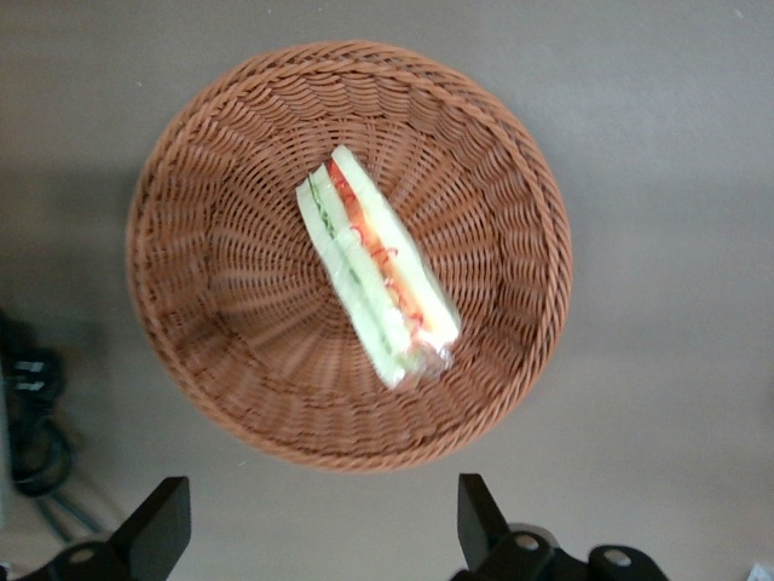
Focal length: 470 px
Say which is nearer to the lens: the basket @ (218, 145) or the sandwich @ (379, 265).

The sandwich is closest.

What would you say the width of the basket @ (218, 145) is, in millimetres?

286 millimetres

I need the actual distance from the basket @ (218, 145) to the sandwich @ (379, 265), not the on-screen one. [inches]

Roughly 5.4 inches in a straight line.

